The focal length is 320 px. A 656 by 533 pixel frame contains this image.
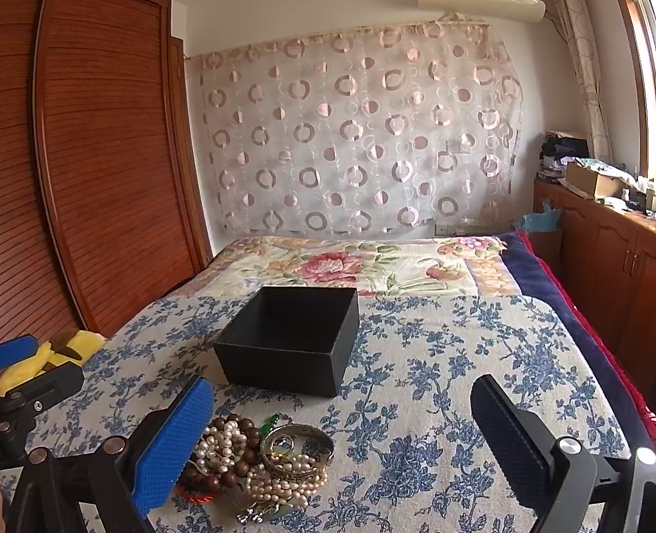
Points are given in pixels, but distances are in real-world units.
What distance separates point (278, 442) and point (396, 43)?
224.8cm

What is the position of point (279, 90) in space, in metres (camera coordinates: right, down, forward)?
(-0.351, -1.234, 1.955)

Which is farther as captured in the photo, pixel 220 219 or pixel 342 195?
pixel 220 219

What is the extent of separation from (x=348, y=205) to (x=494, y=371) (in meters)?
1.985

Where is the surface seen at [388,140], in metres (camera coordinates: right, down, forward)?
(0.393, -0.852, 1.976)

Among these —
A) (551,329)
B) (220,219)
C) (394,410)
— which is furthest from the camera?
(220,219)

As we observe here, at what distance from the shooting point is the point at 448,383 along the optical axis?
0.936 ft

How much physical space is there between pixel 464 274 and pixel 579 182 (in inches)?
41.08

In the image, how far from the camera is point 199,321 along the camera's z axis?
459 millimetres

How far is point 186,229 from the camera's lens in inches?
55.09

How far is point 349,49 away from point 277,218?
4.414ft

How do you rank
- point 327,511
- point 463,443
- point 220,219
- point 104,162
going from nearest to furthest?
1. point 327,511
2. point 463,443
3. point 104,162
4. point 220,219

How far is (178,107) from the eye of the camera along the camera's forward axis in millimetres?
1256

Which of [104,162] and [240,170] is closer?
[104,162]

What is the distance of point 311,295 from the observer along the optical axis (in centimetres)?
39.1

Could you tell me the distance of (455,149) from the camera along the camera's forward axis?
189.7 cm

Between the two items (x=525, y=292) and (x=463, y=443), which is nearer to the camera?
(x=463, y=443)

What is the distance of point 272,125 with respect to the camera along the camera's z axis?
2.059 m

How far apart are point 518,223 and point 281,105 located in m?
1.732

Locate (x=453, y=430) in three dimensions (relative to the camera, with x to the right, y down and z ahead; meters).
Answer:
(0.108, 0.141, 0.231)

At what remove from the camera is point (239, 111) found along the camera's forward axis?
2051 mm

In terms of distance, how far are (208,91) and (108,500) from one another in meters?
2.554

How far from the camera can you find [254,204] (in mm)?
2314
